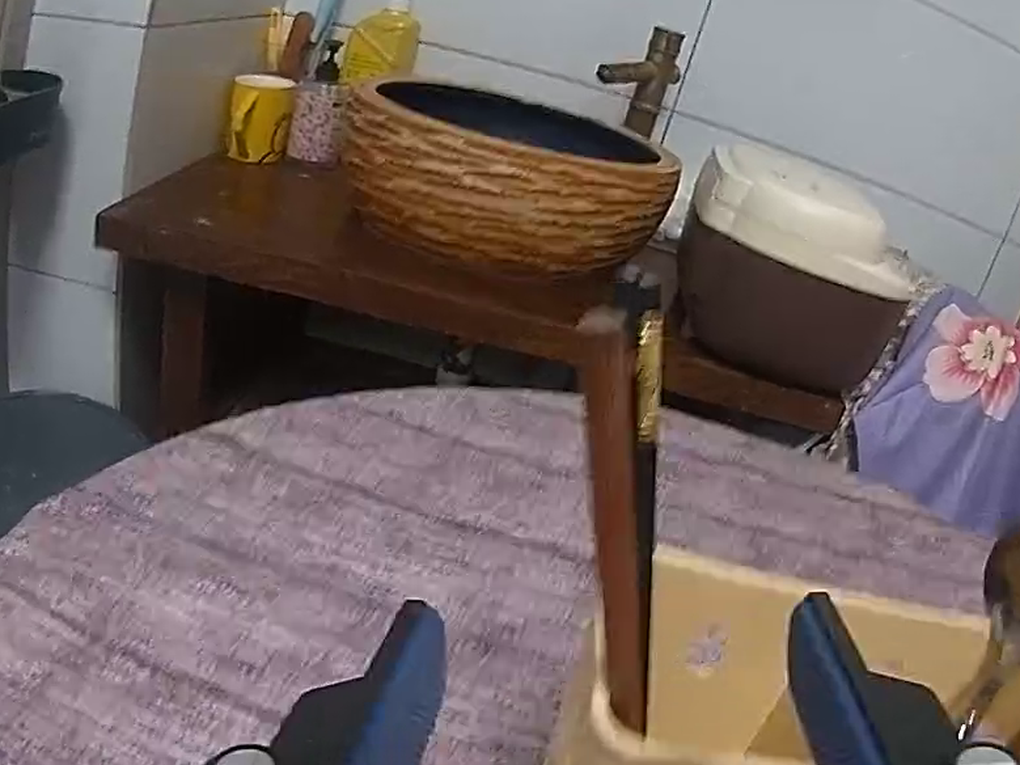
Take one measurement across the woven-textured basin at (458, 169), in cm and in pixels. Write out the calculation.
Actual size ~ 33.7 cm
Opposite edges: (344, 141), (658, 225)
Size in pixels = sqrt((658 - 344)**2 + (225 - 141)**2) = 325 px
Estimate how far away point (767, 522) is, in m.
0.54
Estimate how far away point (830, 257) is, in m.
0.70
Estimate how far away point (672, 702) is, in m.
0.23
